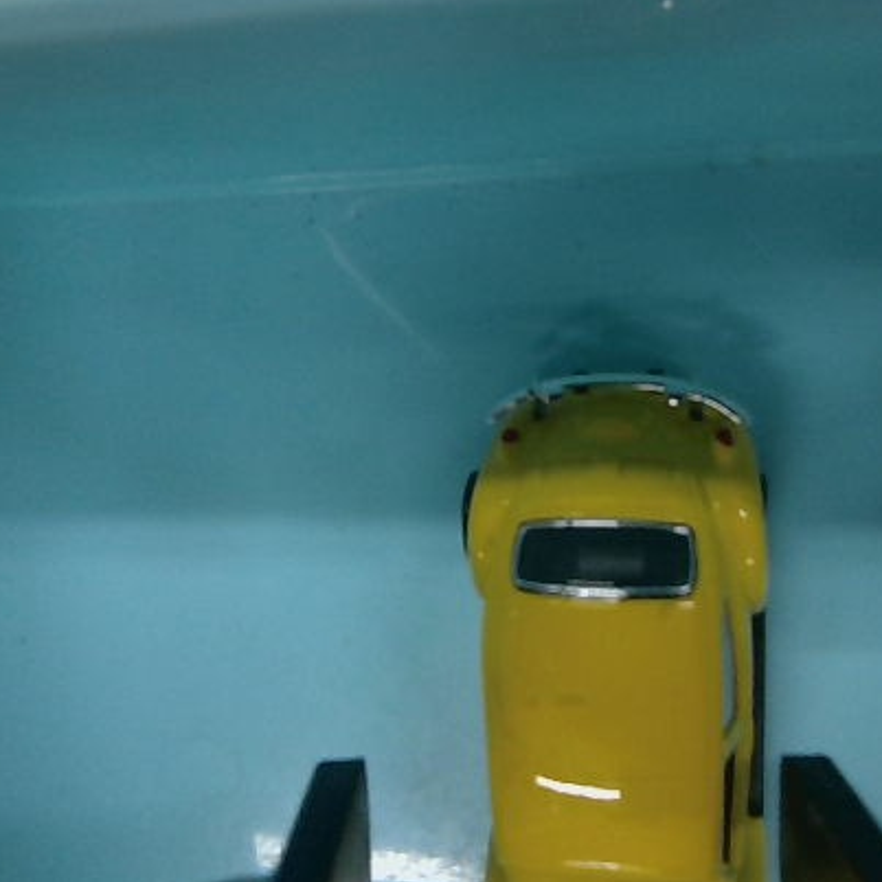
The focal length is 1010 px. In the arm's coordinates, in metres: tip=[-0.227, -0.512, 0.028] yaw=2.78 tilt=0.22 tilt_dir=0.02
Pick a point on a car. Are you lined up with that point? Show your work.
Car: pixel (615, 499)
Going straight down, the gripper lands at: (573, 813)
Gap right in the picture ≈ 0.007 m
Gap up in the picture ≈ 0.052 m
Picture right, in the arm's axes = (cos(yaw), sin(yaw)) = (cos(2.78), sin(2.78)) = (-0.935, 0.354)
Picture up, in the arm's axes = (-sin(yaw), cos(yaw)) = (-0.354, -0.935)
Move = gap right · picture right + gap up · picture up = 0.007 · (-0.935, 0.354) + 0.052 · (-0.354, -0.935) = (-0.025, -0.046) m
New position = tip + move = (-0.227, -0.512) + (-0.025, -0.046) = (-0.252, -0.558) m
Distance to move = √((-0.025)² + (-0.046)²) = 0.052 m
Lined up (within 0.02 m)? 0.052 ≥ 0.02, so no
